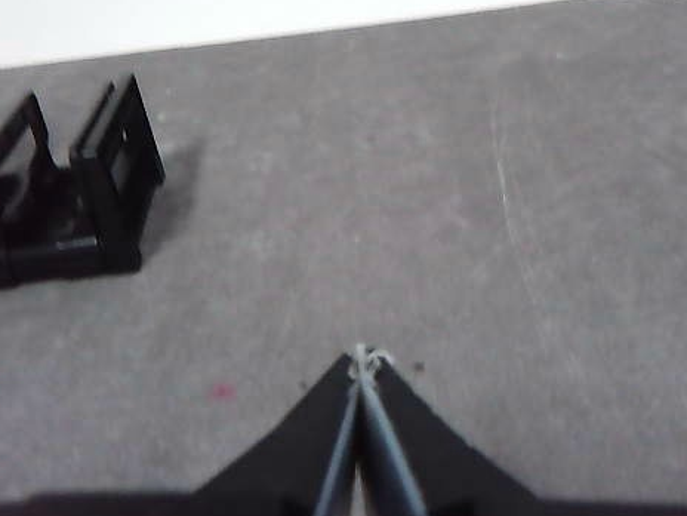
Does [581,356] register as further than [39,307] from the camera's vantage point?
No

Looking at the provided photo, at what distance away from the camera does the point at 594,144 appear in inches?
17.69

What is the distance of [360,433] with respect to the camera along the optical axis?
0.118 meters

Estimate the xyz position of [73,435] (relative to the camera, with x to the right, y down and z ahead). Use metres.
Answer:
(-0.114, 0.075, 0.291)

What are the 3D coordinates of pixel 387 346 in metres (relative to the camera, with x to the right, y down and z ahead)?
(0.021, 0.041, 0.314)

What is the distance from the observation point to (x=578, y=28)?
0.648 metres

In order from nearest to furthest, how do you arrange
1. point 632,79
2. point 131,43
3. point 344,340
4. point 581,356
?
1. point 581,356
2. point 344,340
3. point 632,79
4. point 131,43

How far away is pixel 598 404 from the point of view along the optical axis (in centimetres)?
27.4

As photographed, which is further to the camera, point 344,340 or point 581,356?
point 344,340

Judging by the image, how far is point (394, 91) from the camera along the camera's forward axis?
567 mm

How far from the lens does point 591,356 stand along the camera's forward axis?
0.967 ft

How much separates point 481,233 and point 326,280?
0.310 ft

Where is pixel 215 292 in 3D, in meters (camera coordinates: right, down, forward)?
(-0.069, 0.019, 0.362)

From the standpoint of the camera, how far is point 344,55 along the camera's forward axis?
65.3cm

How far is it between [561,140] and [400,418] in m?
0.402

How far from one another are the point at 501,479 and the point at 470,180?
1.179 feet

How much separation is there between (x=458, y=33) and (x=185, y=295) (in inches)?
17.68

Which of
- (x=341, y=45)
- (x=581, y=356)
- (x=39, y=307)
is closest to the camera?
(x=581, y=356)

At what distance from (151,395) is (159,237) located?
0.437ft

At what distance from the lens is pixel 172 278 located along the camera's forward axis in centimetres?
37.7

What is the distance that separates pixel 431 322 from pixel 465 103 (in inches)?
10.42

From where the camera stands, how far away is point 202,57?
2.266 feet
